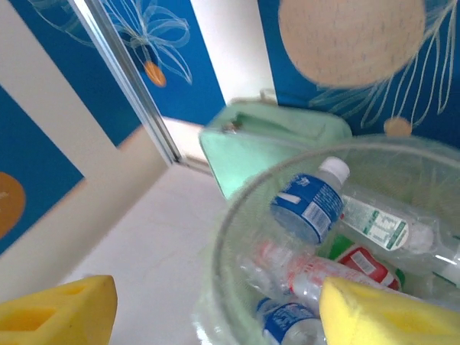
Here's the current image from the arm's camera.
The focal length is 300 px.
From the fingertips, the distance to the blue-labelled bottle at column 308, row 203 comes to 8 inches.
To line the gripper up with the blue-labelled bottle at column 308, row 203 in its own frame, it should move 3 inches right and 3 inches down.
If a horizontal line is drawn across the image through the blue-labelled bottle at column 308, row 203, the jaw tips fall below it.
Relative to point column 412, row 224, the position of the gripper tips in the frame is lower.
